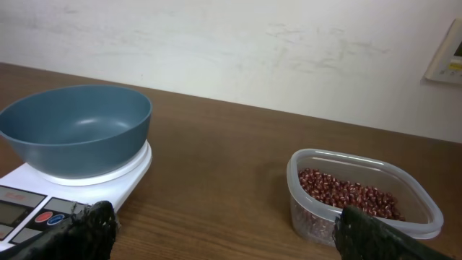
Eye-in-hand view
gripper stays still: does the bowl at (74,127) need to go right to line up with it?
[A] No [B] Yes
[B]
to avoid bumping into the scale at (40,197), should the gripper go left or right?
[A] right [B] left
[A]
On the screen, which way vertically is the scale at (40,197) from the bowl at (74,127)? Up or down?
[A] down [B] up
[A]
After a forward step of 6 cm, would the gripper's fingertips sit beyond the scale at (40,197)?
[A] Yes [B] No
[B]
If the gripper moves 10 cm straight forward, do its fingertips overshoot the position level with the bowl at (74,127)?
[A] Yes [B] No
[B]
